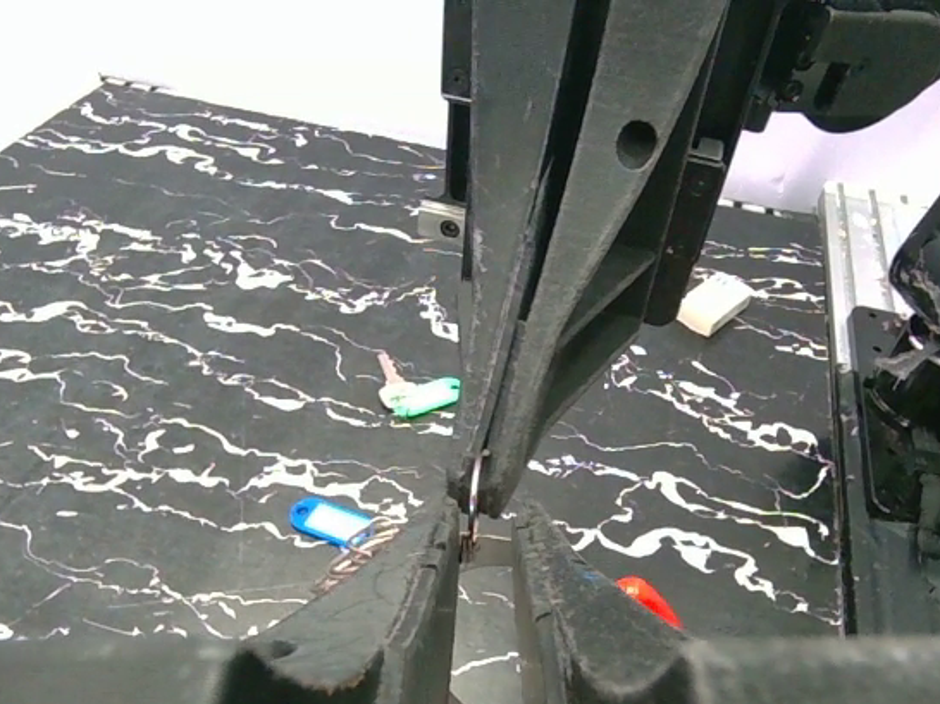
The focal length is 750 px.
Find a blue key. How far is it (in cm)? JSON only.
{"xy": [334, 520], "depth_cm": 40.4}
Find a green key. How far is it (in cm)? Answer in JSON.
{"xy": [424, 396], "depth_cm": 47.1}
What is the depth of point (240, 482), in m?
0.420
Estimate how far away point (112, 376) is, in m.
0.469
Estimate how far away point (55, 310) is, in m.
0.507
